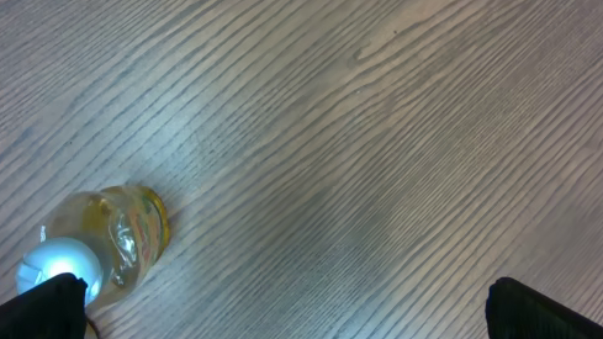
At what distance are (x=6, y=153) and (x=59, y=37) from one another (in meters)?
0.10

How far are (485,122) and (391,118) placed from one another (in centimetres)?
9.6

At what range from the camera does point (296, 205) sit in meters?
0.34

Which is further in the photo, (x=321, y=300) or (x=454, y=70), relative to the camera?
(x=454, y=70)

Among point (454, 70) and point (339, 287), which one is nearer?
point (339, 287)

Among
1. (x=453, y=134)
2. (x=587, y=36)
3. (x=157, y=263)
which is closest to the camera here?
(x=157, y=263)

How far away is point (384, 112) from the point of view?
361 millimetres

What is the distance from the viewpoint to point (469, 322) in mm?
374

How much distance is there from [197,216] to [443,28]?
283 mm

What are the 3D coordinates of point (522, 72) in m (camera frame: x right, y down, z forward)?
(0.219, -0.097, 0.392)

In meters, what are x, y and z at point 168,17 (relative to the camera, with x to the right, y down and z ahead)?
(-0.110, -0.126, 0.323)

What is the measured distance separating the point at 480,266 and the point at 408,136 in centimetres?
14.0

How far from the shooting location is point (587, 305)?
1.314ft

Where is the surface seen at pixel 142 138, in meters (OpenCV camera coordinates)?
(-0.128, -0.025, 0.319)

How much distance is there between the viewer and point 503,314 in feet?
0.29

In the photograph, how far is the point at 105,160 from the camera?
0.31 meters

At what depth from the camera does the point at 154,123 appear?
1.052 feet

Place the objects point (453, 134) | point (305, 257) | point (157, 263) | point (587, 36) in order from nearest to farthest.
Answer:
point (157, 263), point (305, 257), point (453, 134), point (587, 36)

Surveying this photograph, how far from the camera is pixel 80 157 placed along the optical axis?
309 mm

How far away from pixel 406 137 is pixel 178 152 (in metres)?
0.20

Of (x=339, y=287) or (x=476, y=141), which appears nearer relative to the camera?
(x=339, y=287)

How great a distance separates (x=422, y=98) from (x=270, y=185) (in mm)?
162

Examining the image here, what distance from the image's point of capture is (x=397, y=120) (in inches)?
14.32
